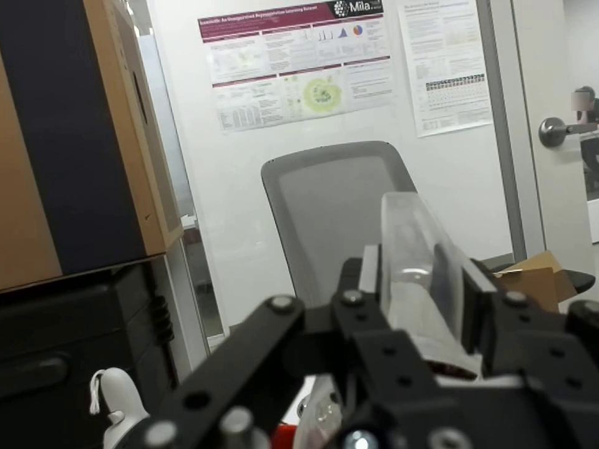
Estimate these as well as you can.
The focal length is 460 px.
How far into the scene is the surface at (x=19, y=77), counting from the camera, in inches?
Approximately 31.9 inches.
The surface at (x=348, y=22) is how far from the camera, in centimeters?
Approximately 229.2 centimeters.
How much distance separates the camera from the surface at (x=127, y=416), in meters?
Approximately 0.611 meters.
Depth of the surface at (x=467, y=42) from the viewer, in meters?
Approximately 2.364 meters.
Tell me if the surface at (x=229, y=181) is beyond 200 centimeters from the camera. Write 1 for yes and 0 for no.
1
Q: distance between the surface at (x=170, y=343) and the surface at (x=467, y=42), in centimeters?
Approximately 209.4 centimeters.
